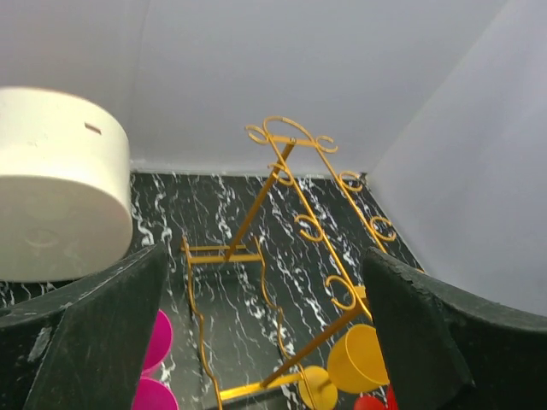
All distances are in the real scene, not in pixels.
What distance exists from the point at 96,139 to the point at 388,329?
0.449 meters

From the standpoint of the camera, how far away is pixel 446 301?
0.268 ft

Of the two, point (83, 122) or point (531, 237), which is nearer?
point (83, 122)

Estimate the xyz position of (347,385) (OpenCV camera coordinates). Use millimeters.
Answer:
(113, 251, 468)

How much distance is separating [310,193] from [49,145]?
0.680 meters

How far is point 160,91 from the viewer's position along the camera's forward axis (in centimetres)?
68.3

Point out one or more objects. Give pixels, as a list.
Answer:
- golden-orange wine glass rack (224, 254)
- yellow-orange glass (359, 359)
- magenta glass (155, 340)

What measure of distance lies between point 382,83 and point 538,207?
0.459 metres

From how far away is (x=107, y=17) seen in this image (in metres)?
0.554

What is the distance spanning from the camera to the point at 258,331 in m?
0.607

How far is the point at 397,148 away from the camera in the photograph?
105.8 centimetres

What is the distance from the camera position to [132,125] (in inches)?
28.16

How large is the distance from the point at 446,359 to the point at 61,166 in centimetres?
42.1

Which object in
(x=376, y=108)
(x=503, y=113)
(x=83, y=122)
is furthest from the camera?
(x=376, y=108)

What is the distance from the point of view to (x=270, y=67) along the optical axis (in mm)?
729

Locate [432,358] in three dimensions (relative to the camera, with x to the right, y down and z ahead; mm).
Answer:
(42, 38, 84)

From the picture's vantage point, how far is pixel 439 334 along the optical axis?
0.080 metres

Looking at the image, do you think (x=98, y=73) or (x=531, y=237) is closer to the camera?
(x=98, y=73)
